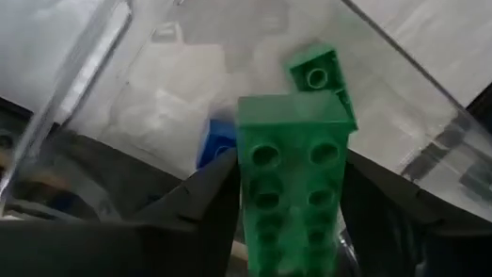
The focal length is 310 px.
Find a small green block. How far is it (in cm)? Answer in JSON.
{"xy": [316, 78], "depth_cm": 20.2}
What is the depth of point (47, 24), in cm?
18.5
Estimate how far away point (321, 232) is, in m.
0.098
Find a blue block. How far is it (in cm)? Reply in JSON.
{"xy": [218, 139], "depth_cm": 21.0}
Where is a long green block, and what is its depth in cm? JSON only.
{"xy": [294, 174], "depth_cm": 8.9}
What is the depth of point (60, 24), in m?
0.186
